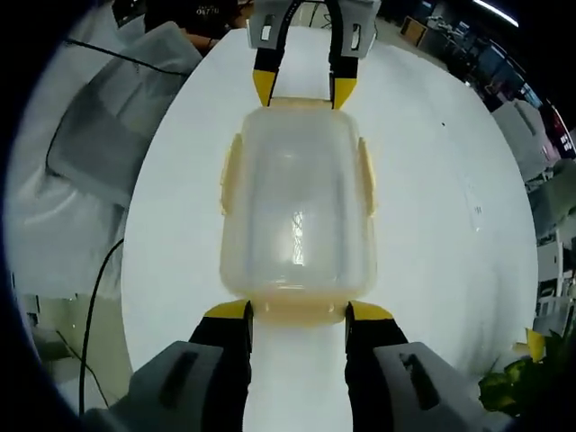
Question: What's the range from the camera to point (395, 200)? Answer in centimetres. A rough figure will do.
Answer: 23 centimetres.

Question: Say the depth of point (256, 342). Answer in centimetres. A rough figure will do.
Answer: Looks like 17 centimetres.

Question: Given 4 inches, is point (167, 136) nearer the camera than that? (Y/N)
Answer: N

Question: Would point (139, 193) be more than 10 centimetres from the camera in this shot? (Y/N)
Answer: Y

